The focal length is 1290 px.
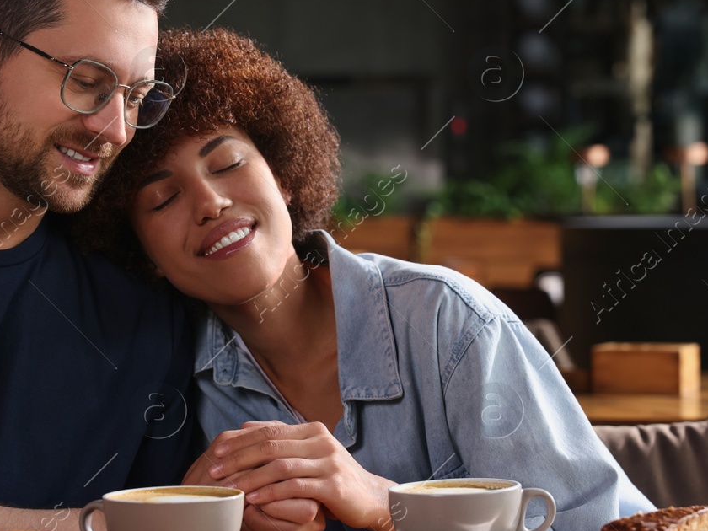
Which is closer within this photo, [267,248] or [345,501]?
[345,501]

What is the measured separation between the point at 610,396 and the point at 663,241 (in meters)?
1.50

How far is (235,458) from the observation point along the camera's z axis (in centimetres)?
134

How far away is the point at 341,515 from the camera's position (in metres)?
1.35

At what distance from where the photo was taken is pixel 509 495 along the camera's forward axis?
3.93 feet

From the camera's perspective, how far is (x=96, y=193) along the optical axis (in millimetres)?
1726

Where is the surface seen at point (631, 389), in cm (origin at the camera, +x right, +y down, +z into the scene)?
(59, 26, 277)

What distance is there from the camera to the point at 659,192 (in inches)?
325

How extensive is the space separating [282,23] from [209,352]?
33.1 feet

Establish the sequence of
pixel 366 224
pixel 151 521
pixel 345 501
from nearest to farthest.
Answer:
pixel 151 521, pixel 345 501, pixel 366 224

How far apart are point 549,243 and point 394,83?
12.8 feet

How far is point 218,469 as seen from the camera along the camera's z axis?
1.34 meters

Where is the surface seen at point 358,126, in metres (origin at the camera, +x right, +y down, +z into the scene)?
(0.04, -1.24, 11.57)

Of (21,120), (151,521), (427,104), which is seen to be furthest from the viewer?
(427,104)

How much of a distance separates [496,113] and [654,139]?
1.35 meters

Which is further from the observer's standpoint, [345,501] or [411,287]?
[411,287]

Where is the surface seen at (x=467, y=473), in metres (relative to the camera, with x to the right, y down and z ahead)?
(0.14, 0.25, 1.56)

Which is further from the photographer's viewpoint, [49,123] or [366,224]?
[366,224]

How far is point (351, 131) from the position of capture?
1155 centimetres

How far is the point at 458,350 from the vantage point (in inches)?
62.4

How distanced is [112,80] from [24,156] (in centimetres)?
14

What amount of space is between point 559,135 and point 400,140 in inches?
75.8

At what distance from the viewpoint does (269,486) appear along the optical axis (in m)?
1.32
